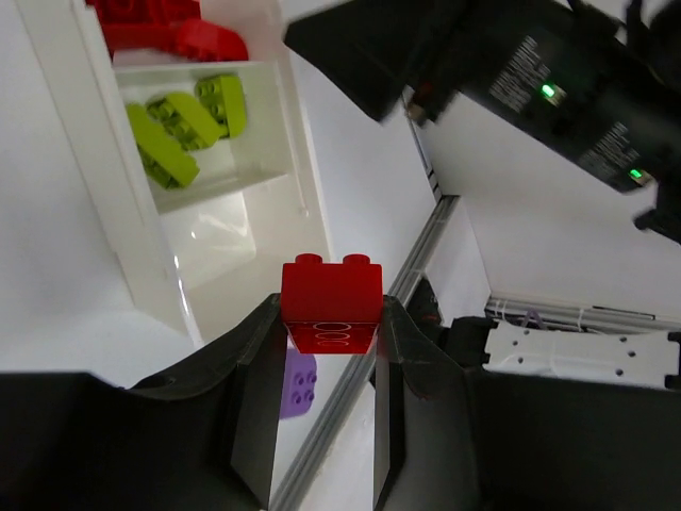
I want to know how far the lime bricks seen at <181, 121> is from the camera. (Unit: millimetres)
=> Approximately 301 mm.
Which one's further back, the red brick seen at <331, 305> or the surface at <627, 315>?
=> The surface at <627, 315>, it's more distant.
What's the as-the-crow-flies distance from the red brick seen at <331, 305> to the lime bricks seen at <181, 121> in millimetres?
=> That's roughly 235 mm.
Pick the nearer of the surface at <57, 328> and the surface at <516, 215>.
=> The surface at <57, 328>.
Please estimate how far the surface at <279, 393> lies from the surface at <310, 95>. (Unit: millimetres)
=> Just about 384 mm.
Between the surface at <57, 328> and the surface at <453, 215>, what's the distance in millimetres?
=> Best guess: 615 mm.
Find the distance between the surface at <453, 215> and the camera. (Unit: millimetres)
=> That's 737 mm.
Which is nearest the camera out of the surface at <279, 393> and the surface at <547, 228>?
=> The surface at <279, 393>, I think.
